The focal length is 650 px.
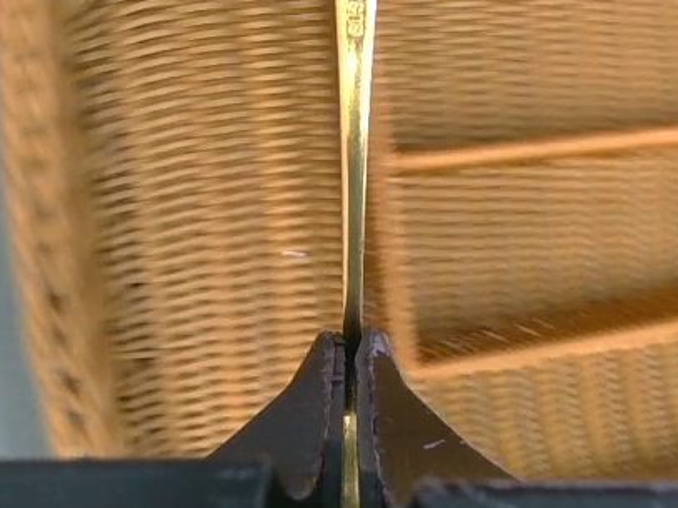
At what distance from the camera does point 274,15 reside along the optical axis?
11.33 inches

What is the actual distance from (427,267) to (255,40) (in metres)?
0.129

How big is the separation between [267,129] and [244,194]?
0.031m

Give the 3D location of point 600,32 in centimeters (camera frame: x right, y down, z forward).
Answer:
(13.5, -11.5, 33.5)

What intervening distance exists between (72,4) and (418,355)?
195mm

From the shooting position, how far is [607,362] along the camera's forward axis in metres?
0.341

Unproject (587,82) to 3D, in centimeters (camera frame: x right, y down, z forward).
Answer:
(12.8, -8.8, 33.4)

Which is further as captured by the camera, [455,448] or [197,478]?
[455,448]

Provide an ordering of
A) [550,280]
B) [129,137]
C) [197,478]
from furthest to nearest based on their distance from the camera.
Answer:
[550,280], [129,137], [197,478]

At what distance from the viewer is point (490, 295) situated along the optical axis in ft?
1.053

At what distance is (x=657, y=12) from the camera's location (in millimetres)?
343

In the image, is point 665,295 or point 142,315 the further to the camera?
point 665,295

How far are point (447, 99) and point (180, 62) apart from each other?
4.91 inches

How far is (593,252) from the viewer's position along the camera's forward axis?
0.337m

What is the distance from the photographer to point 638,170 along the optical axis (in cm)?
34.4

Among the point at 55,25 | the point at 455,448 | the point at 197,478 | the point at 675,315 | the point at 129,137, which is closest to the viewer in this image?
the point at 197,478

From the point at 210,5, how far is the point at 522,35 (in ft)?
0.500

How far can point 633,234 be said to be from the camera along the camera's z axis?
1.129ft

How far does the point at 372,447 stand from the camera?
8.3 centimetres

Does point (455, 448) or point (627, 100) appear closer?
point (455, 448)

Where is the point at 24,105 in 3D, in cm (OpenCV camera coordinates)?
(-10.3, -4.9, 21.4)

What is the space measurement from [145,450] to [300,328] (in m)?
0.083

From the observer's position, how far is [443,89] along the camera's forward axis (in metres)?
0.313
